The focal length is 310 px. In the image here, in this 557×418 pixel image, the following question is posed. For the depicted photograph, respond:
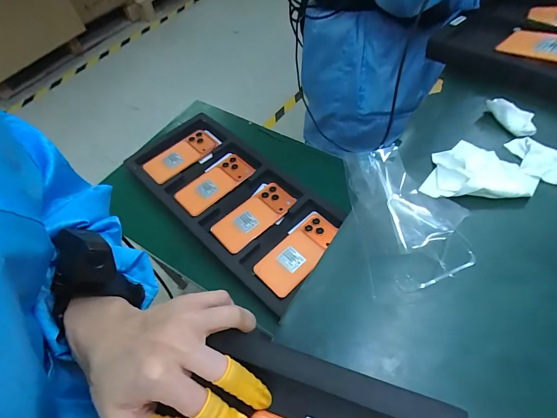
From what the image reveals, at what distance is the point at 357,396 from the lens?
21.6cm

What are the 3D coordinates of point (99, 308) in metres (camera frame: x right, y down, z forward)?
(-0.146, 0.081, 0.254)

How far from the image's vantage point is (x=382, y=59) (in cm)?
61.4

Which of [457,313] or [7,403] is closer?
[7,403]

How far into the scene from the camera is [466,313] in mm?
270

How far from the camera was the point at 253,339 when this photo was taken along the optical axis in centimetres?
24.4

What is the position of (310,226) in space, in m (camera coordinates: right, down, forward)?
(0.058, 0.031, 0.573)

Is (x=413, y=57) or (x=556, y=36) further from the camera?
(x=413, y=57)

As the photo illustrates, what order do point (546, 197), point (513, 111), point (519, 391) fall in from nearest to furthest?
point (519, 391), point (546, 197), point (513, 111)

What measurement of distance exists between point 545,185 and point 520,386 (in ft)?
0.683

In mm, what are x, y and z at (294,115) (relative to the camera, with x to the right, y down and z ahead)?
(72, -430, 1430)

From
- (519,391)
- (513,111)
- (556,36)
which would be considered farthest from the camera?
(556,36)

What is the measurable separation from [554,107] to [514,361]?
0.317m

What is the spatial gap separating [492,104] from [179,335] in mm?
433

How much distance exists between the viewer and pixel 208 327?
0.226m

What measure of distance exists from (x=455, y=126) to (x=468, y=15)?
8.53 inches

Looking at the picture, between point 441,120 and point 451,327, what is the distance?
25.2 centimetres

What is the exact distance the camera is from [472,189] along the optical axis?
0.317 m

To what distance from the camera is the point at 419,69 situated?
0.614 m

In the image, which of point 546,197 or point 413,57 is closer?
point 546,197

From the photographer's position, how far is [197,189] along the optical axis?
632 millimetres

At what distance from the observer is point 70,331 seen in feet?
0.789

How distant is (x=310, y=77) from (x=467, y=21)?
0.384 metres
